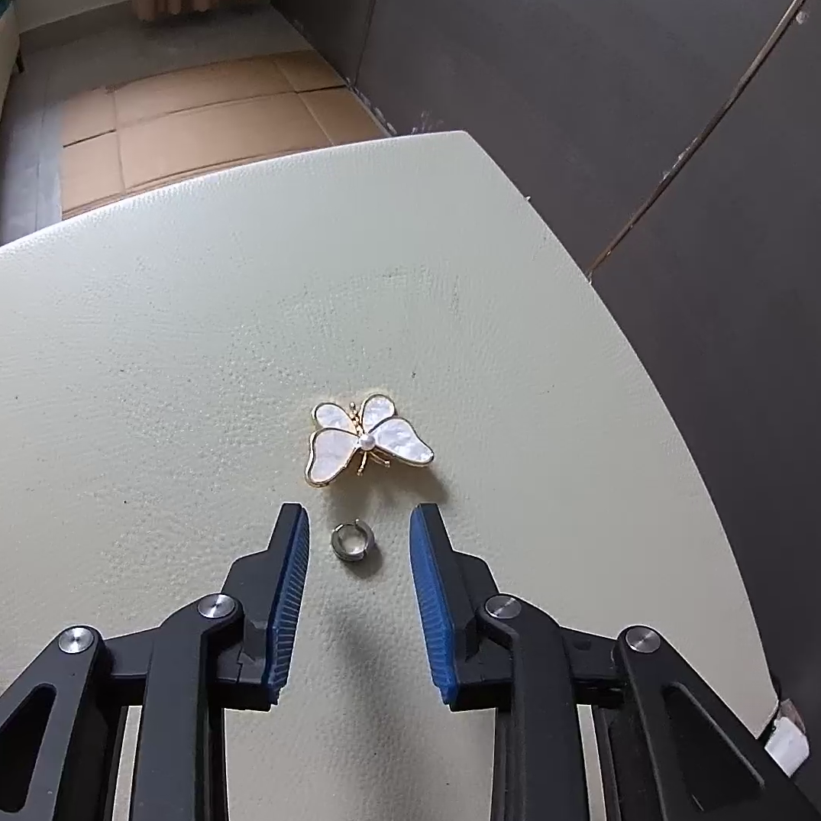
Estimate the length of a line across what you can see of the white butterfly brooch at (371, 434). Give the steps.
Physical size ≈ 3.3 cm
Opposite edges: (310, 447), (412, 426)
Size in pixels = sqrt((412 - 310)^2 + (447 - 426)^2) = 104 px
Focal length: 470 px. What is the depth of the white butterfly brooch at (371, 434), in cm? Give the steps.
Distance from the camera = focal length * physical size / size in pixels = 470 * 3.3 / 104 = 14.9 cm
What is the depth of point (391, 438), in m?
0.148
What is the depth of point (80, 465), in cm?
13.3
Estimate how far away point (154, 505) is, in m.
0.133
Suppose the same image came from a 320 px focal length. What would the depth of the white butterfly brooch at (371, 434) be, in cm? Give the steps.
Distance from the camera = focal length * physical size / size in pixels = 320 * 3.3 / 104 = 10.2 cm
